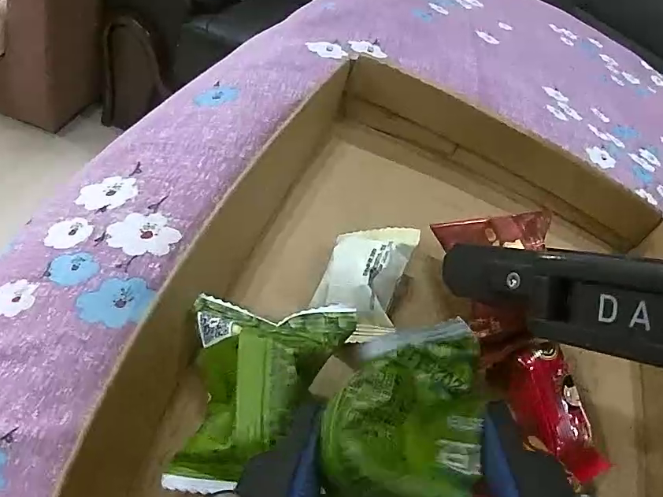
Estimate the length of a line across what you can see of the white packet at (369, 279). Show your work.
Actual size ≈ 2.6 cm
Endpoints: (326, 266), (396, 287)
Size in pixels = √((396 - 326)² + (287 - 266)²) = 73 px
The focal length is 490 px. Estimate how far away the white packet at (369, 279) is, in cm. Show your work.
Distance = focal length · actual size / size in pixels = 490 · 2.6 / 73 = 17.5 cm
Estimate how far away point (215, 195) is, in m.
0.184
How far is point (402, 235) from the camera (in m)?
0.188
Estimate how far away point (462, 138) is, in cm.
24.8
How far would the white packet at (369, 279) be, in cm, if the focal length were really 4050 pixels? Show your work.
Distance = focal length · actual size / size in pixels = 4050 · 2.6 / 73 = 144.2 cm
